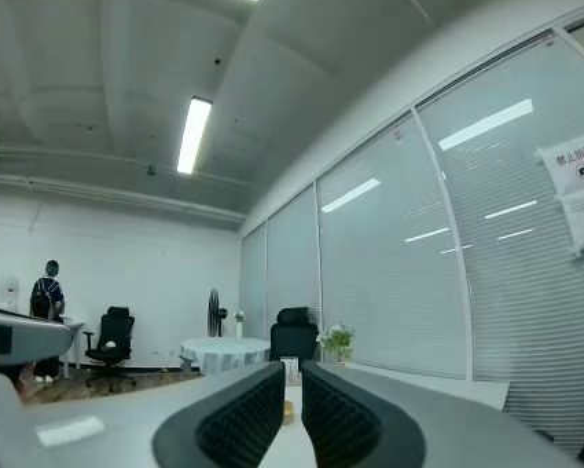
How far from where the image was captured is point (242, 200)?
159.05 inches

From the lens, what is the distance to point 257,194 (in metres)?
3.433

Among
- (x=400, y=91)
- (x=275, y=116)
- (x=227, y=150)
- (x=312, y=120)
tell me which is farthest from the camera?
(x=227, y=150)

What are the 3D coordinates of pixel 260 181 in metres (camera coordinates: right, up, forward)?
(-0.526, 0.892, 3.445)

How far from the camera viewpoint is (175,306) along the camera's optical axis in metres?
2.989

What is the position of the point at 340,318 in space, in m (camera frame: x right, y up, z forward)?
(0.365, -0.630, 1.455)

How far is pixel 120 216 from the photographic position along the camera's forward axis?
300.8 cm

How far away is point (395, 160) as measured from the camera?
1315mm

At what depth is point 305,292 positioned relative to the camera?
1878mm

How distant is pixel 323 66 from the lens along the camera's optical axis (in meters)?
2.067

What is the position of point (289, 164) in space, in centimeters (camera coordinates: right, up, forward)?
(-3.4, 89.6, 264.1)

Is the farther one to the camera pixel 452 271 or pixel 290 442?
pixel 452 271

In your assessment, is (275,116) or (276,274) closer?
(276,274)

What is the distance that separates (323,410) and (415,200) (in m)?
1.322

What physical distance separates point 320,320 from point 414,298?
0.830 metres

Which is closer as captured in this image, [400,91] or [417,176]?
[417,176]

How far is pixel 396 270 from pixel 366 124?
1.197 metres

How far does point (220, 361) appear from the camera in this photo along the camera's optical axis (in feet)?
4.974

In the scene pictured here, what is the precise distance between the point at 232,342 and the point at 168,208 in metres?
2.337

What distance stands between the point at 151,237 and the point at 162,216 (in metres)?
0.425

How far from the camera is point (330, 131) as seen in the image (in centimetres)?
199.7

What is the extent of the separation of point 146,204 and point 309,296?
9.442ft

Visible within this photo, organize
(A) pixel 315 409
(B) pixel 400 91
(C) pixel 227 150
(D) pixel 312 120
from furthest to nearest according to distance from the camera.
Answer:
(C) pixel 227 150 → (D) pixel 312 120 → (B) pixel 400 91 → (A) pixel 315 409
